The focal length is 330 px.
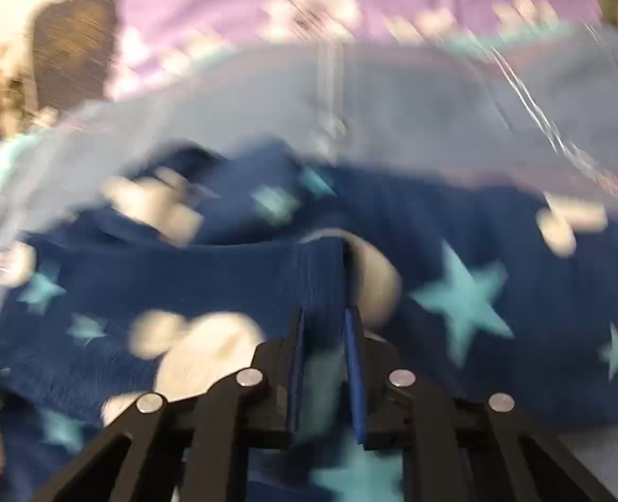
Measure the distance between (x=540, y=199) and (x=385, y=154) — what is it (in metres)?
0.202

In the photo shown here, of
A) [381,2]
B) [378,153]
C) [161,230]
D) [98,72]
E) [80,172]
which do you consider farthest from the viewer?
[98,72]

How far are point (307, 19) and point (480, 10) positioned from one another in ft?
1.426

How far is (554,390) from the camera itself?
4.37 inches

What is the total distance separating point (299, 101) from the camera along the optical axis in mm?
398

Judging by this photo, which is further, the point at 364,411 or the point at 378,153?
the point at 378,153

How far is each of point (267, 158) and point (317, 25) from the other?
1.970ft

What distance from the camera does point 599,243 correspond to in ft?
0.482

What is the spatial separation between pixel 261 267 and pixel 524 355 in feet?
0.470

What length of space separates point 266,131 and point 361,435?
1.262ft

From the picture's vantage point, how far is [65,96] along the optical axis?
0.781 meters

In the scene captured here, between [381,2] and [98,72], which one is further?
[98,72]

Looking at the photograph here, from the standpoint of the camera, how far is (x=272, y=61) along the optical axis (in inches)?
17.64

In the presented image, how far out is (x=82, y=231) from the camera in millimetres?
260

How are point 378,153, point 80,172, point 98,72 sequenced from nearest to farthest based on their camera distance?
point 378,153 < point 80,172 < point 98,72

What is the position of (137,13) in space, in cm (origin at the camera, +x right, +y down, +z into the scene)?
(-52.1, -69.1, 67.0)

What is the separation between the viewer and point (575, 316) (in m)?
0.128

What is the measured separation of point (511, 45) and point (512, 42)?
1.18 inches

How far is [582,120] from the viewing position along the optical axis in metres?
0.301

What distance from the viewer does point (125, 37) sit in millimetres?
704

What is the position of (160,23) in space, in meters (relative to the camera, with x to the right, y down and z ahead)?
(-0.428, -0.630, 0.676)

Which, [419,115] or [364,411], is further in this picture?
[419,115]

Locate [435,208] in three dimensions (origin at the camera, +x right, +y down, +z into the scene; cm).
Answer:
(7.9, -2.6, 19.1)
